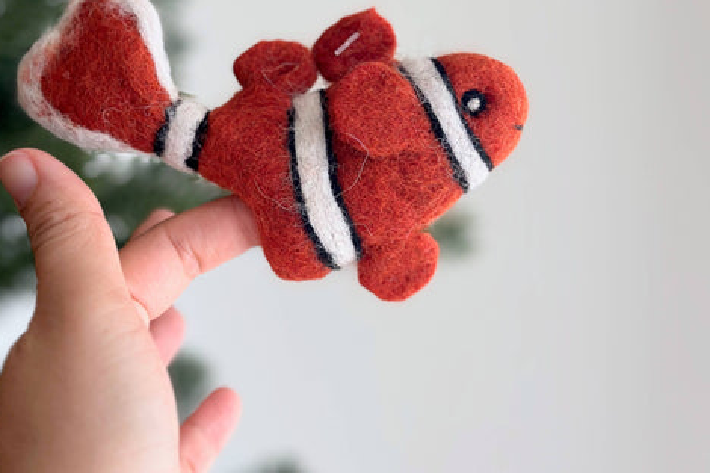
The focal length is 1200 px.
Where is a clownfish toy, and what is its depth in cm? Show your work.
Position in the image: (290, 129)
Edges: (23, 61), (481, 179)
Apparent size = √((481 − 23)² + (179 − 61)²) = 473 px
Physical size ≈ 11.6 cm
Distance = focal length × physical size ÷ apparent size = 1200 × 11.6 ÷ 473 = 29.4 cm
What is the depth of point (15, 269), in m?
0.334
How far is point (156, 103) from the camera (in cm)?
29.6
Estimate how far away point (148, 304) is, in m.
0.323
